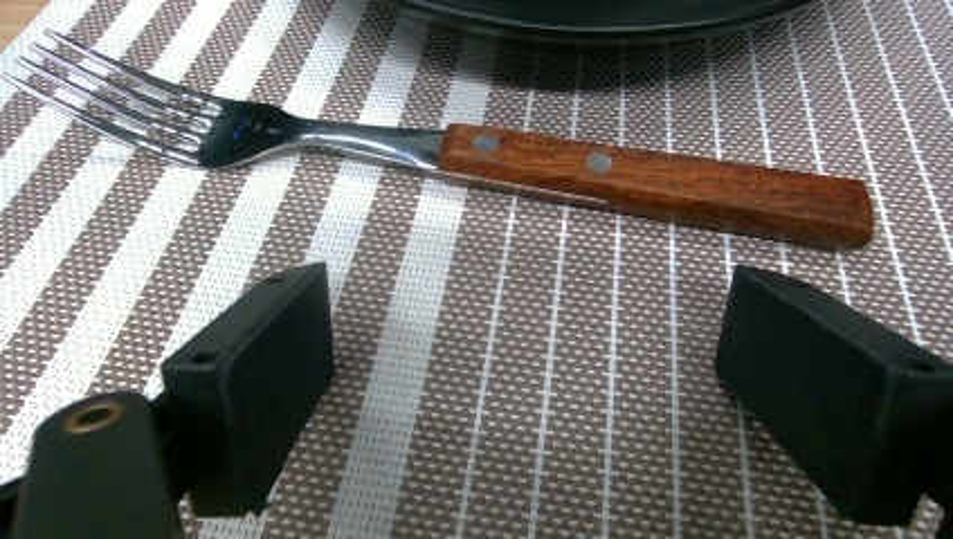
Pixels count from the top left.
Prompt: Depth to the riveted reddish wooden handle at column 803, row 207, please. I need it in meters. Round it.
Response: 0.11

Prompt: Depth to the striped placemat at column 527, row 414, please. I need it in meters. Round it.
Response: 0.10

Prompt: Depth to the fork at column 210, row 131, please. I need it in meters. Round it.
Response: 0.13

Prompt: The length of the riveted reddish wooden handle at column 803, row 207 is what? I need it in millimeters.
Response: 96

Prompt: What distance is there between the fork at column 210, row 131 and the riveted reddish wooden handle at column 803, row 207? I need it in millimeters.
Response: 147

